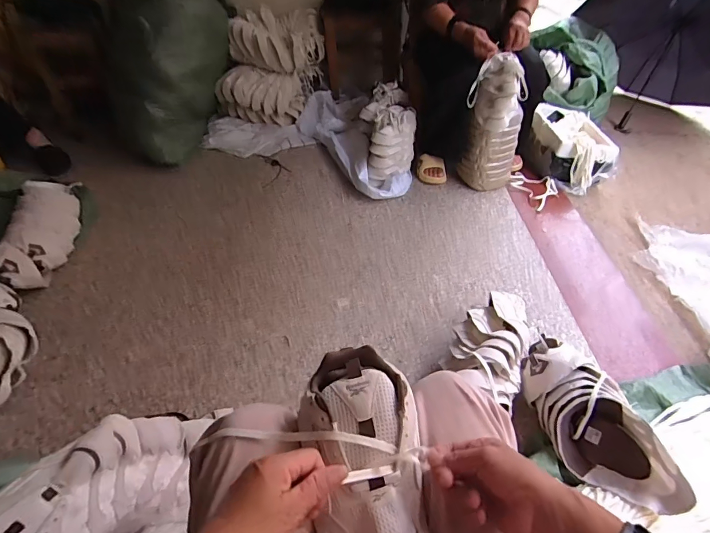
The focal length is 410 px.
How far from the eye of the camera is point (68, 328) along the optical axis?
1101mm

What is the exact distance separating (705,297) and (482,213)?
2.356 feet

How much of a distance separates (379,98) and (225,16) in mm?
666

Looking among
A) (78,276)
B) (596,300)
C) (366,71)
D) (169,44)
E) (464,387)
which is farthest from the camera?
(366,71)

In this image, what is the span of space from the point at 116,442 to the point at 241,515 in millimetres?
480

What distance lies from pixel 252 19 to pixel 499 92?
1.199 meters

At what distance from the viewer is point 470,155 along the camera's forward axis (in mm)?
1416

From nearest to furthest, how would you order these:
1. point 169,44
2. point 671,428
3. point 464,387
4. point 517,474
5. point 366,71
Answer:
point 517,474, point 464,387, point 671,428, point 169,44, point 366,71

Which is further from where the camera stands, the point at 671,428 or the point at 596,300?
the point at 596,300

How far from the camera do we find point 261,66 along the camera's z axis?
1.718 meters

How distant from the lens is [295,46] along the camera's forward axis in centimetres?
170.3

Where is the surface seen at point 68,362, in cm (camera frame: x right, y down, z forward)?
(-65.5, 22.3, 103.4)

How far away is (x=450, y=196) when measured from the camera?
1.471 meters

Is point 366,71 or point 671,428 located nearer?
point 671,428

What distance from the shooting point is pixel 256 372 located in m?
0.990

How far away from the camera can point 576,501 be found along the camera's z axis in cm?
31.4

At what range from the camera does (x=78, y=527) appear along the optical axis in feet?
2.015

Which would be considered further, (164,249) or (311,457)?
(164,249)

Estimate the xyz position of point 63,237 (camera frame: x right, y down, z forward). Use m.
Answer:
(-0.800, -0.081, 1.239)

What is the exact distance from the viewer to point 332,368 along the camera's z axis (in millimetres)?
479

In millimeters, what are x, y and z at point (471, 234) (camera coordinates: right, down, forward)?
(392, -106, 1319)

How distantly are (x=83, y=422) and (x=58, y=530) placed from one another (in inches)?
14.31

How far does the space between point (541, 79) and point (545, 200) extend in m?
0.413
